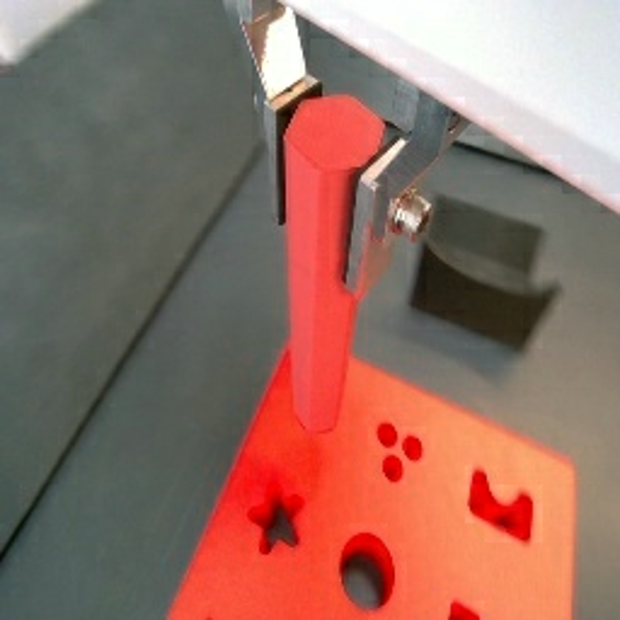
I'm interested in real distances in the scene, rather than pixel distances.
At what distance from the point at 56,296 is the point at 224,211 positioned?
0.208 m

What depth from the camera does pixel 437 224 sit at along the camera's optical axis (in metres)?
0.432

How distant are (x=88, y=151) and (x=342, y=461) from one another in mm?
324

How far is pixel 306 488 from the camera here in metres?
0.272

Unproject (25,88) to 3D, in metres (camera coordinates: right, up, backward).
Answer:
(-0.246, 0.149, -0.333)

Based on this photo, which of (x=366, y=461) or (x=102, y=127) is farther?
(x=102, y=127)

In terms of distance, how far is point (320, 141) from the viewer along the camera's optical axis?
12.1 cm

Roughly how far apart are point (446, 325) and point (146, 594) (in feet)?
1.068

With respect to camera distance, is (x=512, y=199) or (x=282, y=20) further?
(x=512, y=199)

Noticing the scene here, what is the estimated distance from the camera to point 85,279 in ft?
1.173

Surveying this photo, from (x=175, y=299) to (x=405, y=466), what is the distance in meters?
0.276

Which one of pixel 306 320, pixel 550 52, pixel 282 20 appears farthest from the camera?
pixel 306 320

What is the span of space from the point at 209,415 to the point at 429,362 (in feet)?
0.708

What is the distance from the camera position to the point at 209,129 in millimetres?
479

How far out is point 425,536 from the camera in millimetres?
255

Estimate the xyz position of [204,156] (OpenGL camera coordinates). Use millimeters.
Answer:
(-122, 147, -472)

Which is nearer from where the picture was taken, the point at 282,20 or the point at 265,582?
the point at 282,20

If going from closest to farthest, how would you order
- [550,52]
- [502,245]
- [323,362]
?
[550,52], [323,362], [502,245]

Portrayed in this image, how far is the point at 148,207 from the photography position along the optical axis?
0.412 meters

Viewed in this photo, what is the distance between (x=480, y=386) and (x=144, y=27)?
0.456 metres

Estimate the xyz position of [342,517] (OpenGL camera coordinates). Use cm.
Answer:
(2.8, -10.6, -26.2)

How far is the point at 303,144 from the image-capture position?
121 mm

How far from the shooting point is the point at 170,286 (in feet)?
1.403
